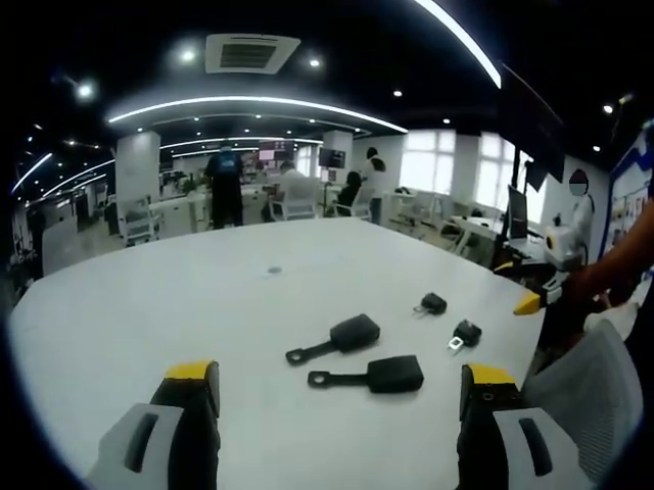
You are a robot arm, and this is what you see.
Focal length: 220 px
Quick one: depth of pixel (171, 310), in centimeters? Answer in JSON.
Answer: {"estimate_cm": 36.1}
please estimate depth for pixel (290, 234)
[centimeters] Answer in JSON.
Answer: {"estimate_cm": 95.8}
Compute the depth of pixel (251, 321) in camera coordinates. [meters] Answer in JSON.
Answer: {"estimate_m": 0.379}
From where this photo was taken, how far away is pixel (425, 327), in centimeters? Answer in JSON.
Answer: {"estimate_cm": 39.5}
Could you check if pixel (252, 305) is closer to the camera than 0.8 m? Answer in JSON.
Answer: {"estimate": true}
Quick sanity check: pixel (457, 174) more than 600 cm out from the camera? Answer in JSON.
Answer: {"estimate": false}
